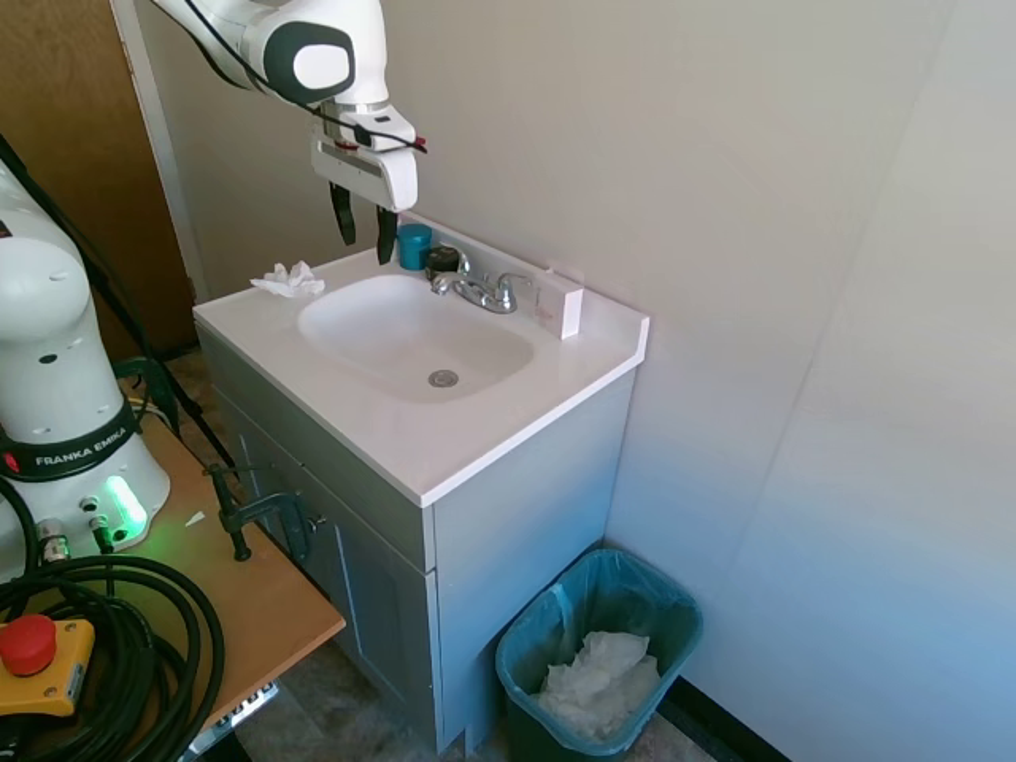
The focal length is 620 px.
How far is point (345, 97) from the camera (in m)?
0.762
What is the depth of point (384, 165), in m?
0.777
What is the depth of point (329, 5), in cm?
69.3
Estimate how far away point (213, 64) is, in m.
0.743
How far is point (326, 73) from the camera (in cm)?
70.0
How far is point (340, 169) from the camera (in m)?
0.859
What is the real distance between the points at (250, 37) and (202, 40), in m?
0.084
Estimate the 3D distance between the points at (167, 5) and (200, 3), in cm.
3.6
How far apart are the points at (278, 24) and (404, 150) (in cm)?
19.2
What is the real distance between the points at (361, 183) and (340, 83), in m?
0.143
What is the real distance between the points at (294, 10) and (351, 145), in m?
0.168
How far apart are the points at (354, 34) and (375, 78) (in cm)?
5.7
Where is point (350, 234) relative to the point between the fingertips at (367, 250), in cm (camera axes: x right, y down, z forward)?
-3.0, -2.7, 1.3
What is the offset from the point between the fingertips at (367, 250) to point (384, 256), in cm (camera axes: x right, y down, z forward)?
3.3, 1.6, -3.3
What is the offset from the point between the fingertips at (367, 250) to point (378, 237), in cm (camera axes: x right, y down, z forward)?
2.8, -0.6, -5.4
